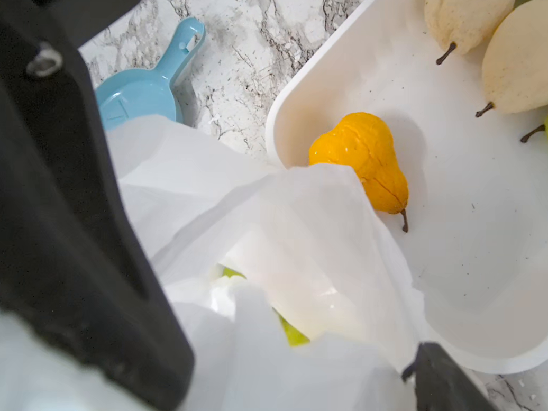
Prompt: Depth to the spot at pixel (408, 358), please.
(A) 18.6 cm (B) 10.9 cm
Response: (B) 10.9 cm

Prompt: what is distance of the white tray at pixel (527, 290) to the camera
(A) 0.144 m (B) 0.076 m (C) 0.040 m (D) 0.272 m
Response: (D) 0.272 m

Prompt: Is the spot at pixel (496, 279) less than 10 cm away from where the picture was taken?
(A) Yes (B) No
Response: (B) No

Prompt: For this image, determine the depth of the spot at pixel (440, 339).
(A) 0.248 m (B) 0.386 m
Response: (A) 0.248 m

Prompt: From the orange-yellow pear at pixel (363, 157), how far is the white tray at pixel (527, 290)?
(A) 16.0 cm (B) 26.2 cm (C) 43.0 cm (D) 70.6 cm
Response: (A) 16.0 cm

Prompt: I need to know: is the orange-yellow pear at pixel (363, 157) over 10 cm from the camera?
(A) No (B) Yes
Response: (B) Yes

